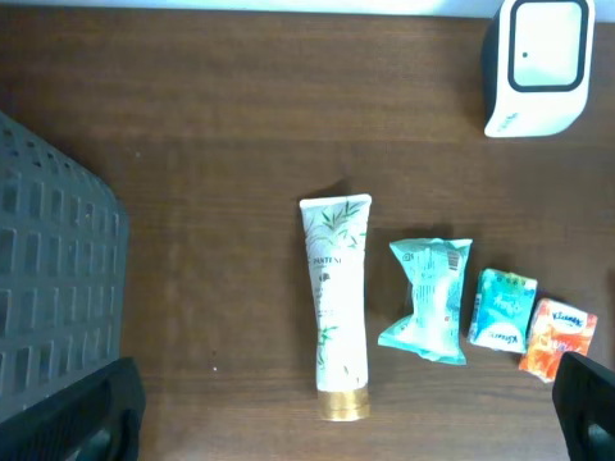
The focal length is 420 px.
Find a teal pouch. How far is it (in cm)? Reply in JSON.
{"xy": [423, 333], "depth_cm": 38.4}
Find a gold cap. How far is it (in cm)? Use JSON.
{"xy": [344, 405], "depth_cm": 37.7}
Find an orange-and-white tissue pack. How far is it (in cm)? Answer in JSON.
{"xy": [563, 325], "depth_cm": 40.9}
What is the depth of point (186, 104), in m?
0.456
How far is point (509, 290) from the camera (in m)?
0.405
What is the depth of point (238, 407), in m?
0.417
